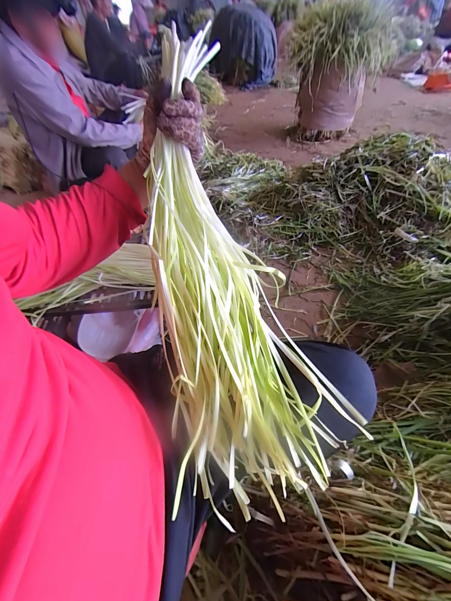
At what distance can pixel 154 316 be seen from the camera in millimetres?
837

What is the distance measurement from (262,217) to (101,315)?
0.877 meters

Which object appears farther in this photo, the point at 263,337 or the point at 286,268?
the point at 286,268

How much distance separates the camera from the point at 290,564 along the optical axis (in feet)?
1.153

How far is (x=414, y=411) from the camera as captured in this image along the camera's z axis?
0.588 m

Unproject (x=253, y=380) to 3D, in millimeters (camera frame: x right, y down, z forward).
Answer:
(32, 90, 281)

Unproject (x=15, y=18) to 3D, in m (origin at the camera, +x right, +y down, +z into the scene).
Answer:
(-0.911, -1.223, 1.083)

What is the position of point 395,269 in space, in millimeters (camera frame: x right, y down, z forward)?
(754, -139, 1107)

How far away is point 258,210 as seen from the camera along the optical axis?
1.370 m

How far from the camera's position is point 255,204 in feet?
4.722

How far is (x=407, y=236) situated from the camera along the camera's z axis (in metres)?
1.151

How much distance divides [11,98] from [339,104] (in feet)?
7.581

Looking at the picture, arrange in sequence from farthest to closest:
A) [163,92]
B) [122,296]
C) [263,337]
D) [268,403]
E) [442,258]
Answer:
[442,258]
[122,296]
[163,92]
[263,337]
[268,403]

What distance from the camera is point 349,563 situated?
31.0cm

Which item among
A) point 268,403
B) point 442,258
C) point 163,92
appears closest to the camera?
point 268,403

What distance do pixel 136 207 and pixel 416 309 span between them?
0.859m

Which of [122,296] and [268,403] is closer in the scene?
[268,403]

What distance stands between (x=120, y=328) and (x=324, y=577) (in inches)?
29.41

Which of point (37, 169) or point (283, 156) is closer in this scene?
point (37, 169)

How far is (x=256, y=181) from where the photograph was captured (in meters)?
1.590

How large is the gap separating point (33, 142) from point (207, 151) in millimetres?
1002

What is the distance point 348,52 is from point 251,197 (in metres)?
1.521

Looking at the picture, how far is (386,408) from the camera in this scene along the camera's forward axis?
0.622 metres
